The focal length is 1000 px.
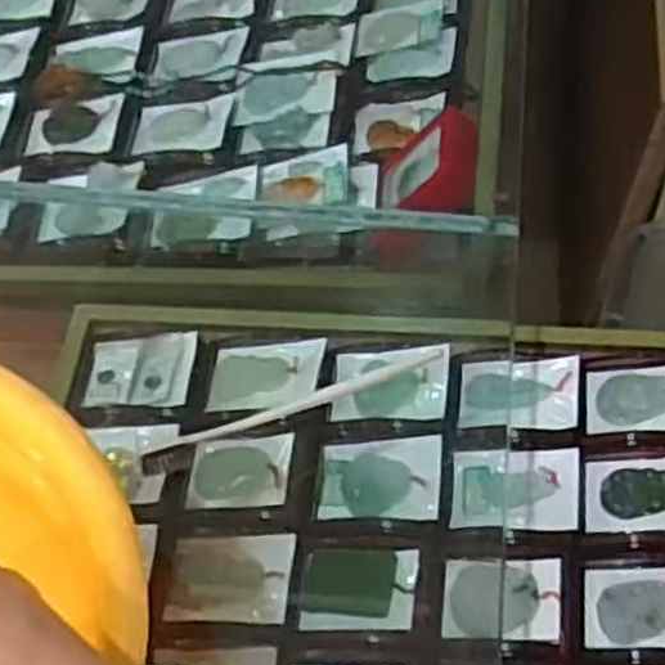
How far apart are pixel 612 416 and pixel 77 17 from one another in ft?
1.755

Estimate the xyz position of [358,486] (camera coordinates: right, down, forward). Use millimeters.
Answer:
(16, 96, 616)

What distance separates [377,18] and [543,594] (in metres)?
0.462

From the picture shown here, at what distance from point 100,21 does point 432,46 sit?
27.1 centimetres

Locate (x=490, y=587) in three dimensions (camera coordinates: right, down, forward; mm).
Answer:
(93, 150, 575)

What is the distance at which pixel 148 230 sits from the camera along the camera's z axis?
28.95 inches

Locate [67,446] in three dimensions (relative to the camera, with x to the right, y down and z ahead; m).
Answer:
(-0.111, 0.049, 0.436)

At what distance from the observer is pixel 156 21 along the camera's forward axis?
837 mm

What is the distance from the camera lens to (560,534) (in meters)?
0.586

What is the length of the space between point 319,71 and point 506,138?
18.4 cm

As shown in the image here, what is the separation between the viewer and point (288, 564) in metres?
0.586

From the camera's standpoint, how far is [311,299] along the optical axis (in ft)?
2.340

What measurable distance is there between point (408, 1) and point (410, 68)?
2.97 inches

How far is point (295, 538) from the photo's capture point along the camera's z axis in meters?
0.594

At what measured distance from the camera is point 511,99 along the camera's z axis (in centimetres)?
64.1

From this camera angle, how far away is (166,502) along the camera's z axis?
0.619 meters

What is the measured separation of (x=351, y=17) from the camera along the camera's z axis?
0.797 meters
